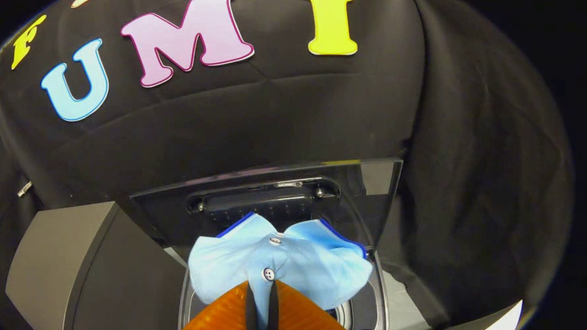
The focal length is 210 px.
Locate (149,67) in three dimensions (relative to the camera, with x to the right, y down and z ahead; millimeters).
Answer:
(-412, -362, 467)

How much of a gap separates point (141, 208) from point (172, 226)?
2.37 inches

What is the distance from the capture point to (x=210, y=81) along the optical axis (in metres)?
0.55

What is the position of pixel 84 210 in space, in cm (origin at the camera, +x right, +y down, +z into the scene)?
(-36.1, 7.7, 22.5)

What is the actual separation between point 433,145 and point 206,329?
876 millimetres

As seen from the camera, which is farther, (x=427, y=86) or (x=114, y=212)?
(x=427, y=86)

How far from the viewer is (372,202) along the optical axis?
0.870ft

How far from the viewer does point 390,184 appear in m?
0.25

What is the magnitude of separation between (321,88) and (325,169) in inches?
19.14

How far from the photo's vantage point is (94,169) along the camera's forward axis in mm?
618

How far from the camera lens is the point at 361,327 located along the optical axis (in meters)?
0.24

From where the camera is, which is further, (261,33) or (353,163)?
(261,33)

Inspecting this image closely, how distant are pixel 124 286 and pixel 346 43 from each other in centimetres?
84.1

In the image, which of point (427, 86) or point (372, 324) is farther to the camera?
point (427, 86)

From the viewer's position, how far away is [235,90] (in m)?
0.59

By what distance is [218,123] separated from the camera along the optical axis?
646mm

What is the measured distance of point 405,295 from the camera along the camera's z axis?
706mm

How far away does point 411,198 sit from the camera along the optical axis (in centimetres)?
85.4

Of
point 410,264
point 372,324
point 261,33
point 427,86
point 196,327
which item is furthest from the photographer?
point 410,264

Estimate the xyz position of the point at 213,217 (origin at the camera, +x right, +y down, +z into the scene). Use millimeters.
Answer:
(-104, 77, 257)

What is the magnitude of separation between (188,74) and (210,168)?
1.310 feet

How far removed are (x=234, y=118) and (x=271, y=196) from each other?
18.94 inches

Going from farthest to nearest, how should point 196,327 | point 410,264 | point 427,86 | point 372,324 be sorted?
point 410,264 → point 427,86 → point 372,324 → point 196,327
